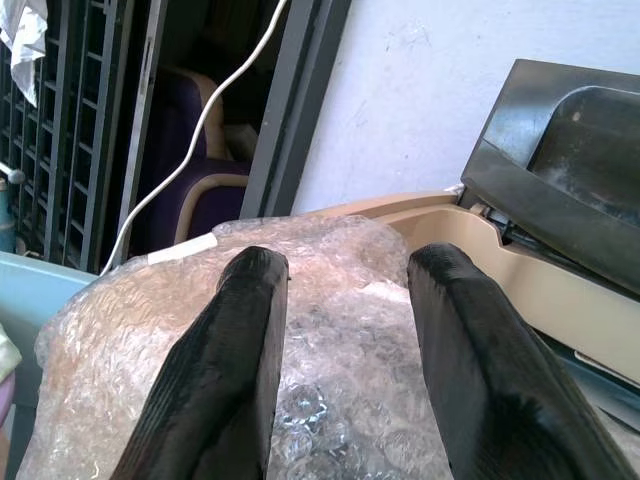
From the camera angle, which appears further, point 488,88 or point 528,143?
point 488,88

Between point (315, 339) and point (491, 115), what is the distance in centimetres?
34.4

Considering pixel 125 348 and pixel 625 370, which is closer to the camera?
pixel 125 348

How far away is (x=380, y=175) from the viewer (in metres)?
0.666

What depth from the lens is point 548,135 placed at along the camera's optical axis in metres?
0.358

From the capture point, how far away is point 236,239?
209mm

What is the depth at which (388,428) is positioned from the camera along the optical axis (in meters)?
0.112

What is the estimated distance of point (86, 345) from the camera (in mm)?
159

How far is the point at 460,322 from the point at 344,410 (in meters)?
0.062

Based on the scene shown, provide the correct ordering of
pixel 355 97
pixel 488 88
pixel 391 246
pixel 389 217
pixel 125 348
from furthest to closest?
pixel 355 97 > pixel 488 88 > pixel 389 217 > pixel 391 246 > pixel 125 348

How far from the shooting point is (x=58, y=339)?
168 millimetres

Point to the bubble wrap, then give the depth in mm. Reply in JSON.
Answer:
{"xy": [330, 379], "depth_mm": 122}

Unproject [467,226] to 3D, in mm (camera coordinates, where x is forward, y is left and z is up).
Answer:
(387, -143, 8)

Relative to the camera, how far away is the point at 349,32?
0.665m

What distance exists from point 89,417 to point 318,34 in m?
0.673

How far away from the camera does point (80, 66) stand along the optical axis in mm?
1222

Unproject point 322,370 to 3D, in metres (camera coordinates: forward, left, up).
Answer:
(0.124, -0.001, -0.042)
